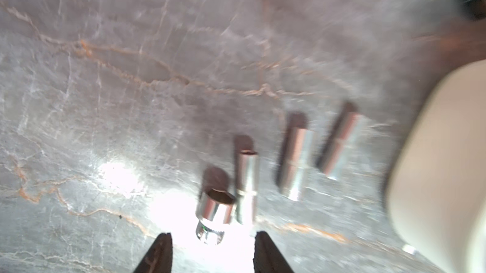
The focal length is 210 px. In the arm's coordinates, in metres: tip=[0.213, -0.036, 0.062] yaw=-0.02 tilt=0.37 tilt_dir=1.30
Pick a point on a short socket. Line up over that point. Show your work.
Short socket: pixel (214, 217)
Going straight down, the gripper lands at: (205, 194)
Gap right in the picture ≈ 0.005 m
Gap up in the picture ≈ -0.011 m
Picture right, in the arm's axes = (cos(yaw), sin(yaw)) = (cos(-0.02), sin(-0.02)) = (1.000, -0.020)
Picture up, in the arm's axes = (-sin(yaw), cos(yaw)) = (0.020, 1.000)
Move = gap right * picture right + gap up * picture up = 0.005 * (1.000, -0.020) + (-0.011) * (0.020, 1.000) = (0.005, -0.011) m
Goal = tip + move = (0.213, -0.036) + (0.005, -0.011) = (0.218, -0.047) m
Length of the move = sqrt(0.005^2 + (-0.011)^2) = 0.012 m
Lined up already (within 0.02 m)? 0.012 < 0.02, so yes
